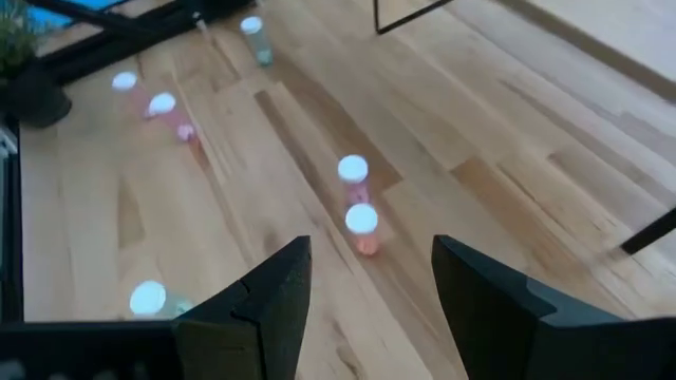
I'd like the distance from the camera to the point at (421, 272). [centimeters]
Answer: 31.4
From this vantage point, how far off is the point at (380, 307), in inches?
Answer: 11.9
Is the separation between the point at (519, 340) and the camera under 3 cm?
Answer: no
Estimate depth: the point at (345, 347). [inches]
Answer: 11.4
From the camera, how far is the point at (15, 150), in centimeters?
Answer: 47.5
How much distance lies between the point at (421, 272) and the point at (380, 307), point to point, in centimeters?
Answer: 4.9
